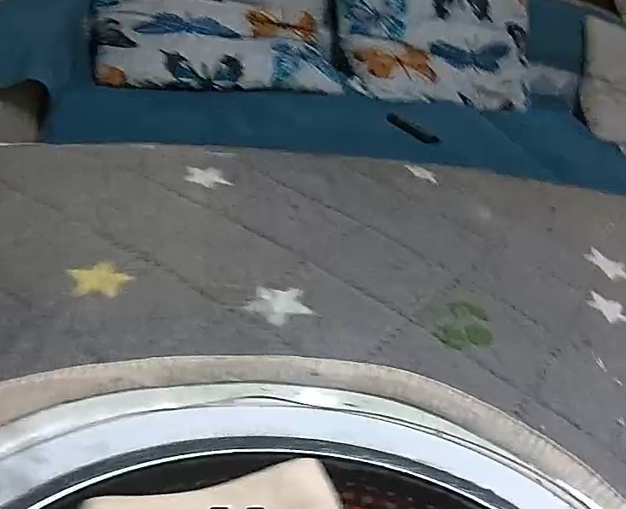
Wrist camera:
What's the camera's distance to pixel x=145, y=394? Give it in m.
0.200
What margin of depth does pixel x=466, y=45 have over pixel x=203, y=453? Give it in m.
1.549
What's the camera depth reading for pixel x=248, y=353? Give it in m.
0.224
